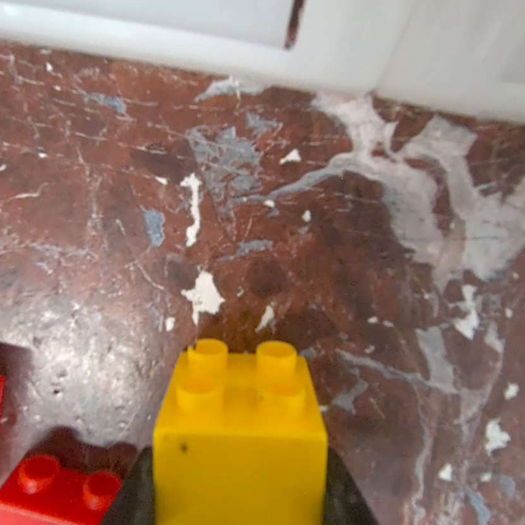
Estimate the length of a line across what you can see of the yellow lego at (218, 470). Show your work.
Physical size ≈ 3.1 cm
Endpoints: (154, 470), (325, 470)
Apparent size = 325 - 154 = 171 px
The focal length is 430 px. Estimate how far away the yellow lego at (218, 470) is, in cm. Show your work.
Depth = focal length × physical size / apparent size = 430 × 3.1 / 171 = 7.8 cm
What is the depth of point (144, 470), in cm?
8.3
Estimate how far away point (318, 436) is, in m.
0.078
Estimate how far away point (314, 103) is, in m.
0.102
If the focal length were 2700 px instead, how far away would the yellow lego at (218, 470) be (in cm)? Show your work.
Depth = focal length × physical size / apparent size = 2700 × 3.1 / 171 = 48.9 cm
